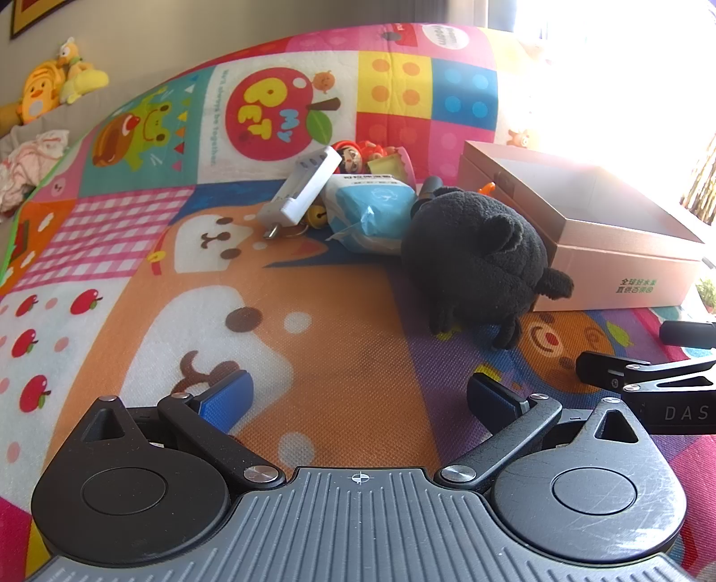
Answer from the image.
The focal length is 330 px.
- From this vantage point, how far off is pixel (598, 82)?
[1] 28.1 inches
[2] 8.1 inches
[3] 15.1 inches
- [3] 15.1 inches
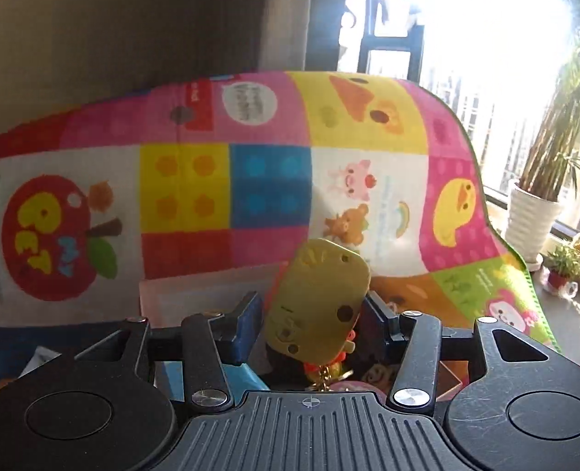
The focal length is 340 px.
- From this vantage point, how far off is pixel (361, 356)?
[1] 5.2 inches
[2] 10.6 inches
- [2] 10.6 inches
